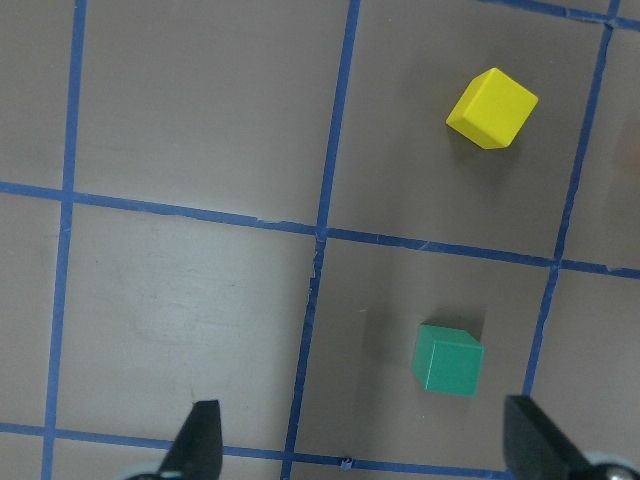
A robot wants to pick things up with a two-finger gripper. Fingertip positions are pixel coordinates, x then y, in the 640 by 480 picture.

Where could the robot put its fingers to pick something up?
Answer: [[401, 349], [485, 360]]

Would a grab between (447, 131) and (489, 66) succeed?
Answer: Yes

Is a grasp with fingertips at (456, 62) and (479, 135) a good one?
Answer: No

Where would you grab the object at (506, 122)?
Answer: [[458, 149], [518, 78]]

